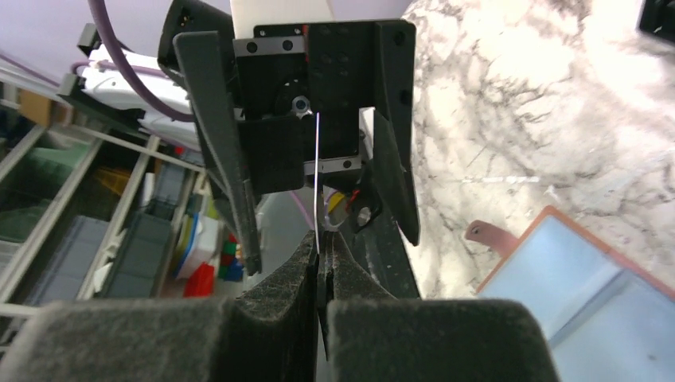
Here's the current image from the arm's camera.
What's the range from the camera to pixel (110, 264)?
184.6 cm
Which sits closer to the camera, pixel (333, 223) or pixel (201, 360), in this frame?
pixel (201, 360)
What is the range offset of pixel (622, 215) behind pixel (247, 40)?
5.9 cm
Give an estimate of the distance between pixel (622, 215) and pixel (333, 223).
43.1 cm
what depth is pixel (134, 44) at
65.6 cm
